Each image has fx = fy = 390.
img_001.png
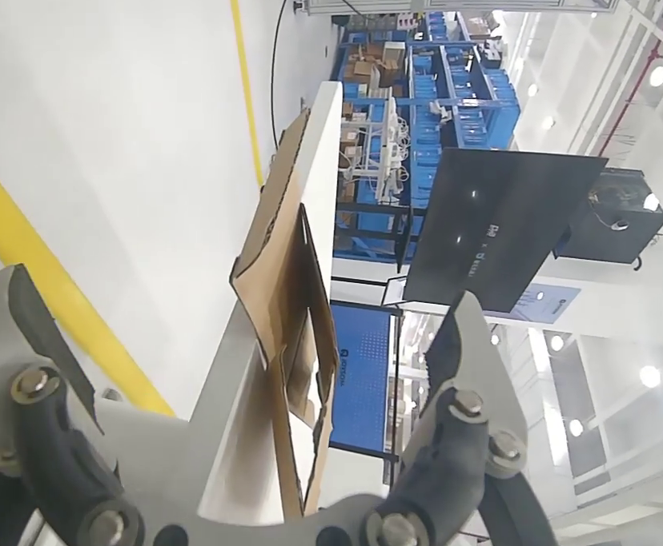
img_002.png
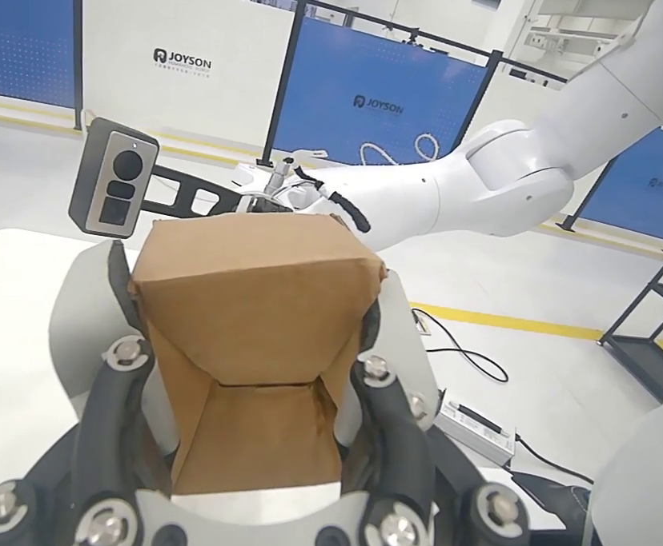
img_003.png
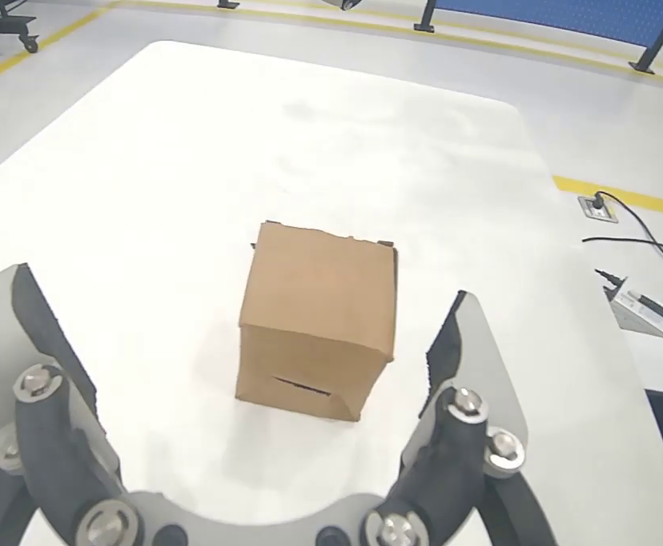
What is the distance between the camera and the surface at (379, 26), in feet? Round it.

approx. 9 feet

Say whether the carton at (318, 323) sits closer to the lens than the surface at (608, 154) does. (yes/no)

yes

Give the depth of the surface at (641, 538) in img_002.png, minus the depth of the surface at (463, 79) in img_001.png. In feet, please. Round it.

-14 feet

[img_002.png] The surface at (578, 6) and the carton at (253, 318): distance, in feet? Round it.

approx. 22 feet

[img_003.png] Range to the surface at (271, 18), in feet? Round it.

approx. 8 feet

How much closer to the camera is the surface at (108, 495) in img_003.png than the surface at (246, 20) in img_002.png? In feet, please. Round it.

8 feet

